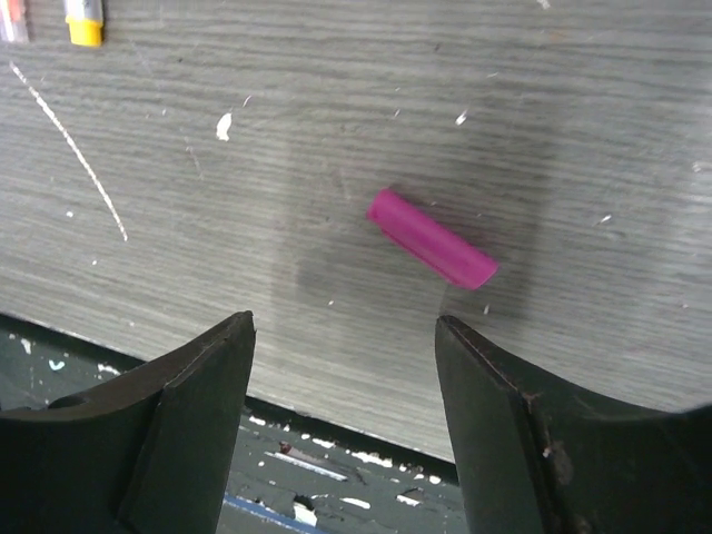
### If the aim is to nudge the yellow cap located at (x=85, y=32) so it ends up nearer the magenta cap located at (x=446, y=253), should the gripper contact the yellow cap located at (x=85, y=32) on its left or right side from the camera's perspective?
left

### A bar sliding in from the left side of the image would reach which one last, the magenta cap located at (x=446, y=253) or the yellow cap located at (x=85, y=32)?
the magenta cap

